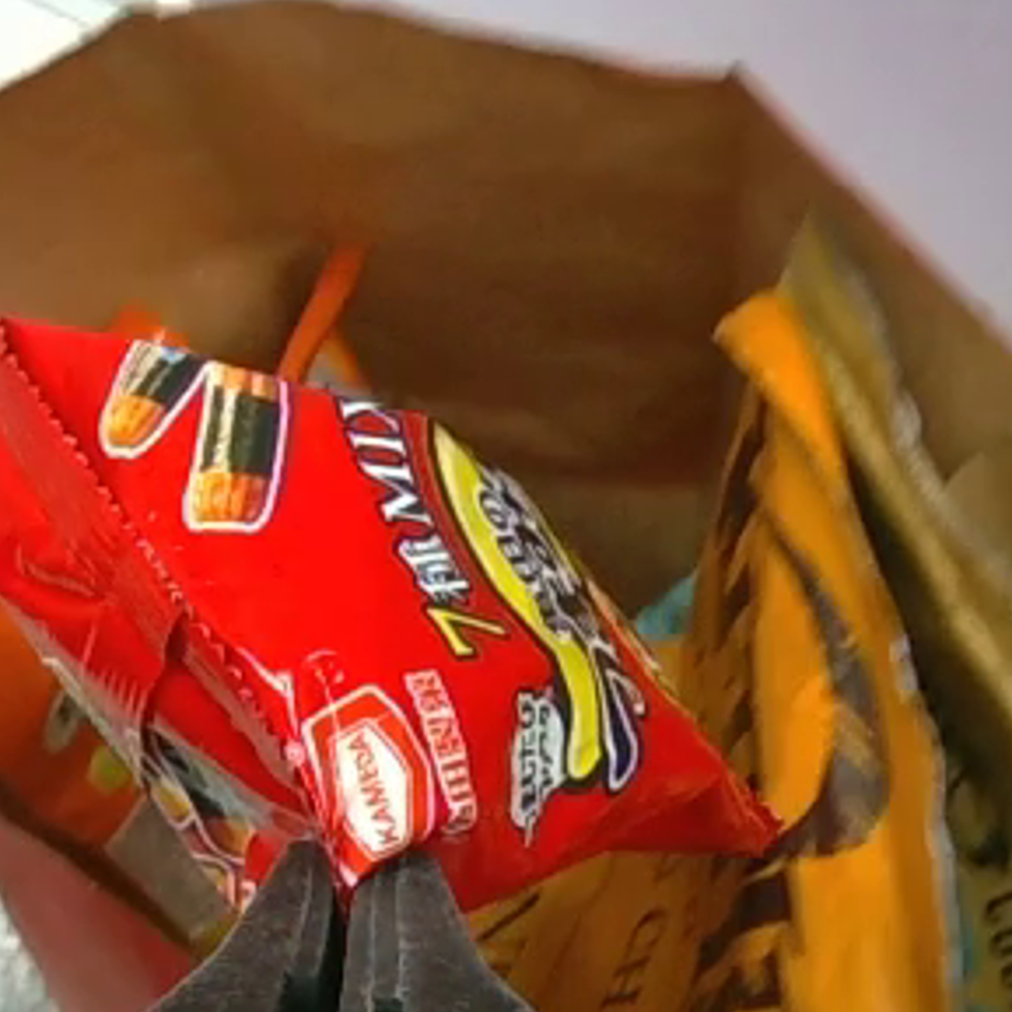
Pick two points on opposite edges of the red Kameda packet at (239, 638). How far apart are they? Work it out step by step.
Physical size ≈ 5.4 cm
Edge pixels: (117, 745), (459, 446)
Apparent size = sqrt((459 - 117)^2 + (745 - 446)^2) = 454 px
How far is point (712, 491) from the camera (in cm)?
48.2
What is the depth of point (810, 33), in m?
0.441
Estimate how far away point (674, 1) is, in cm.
45.9
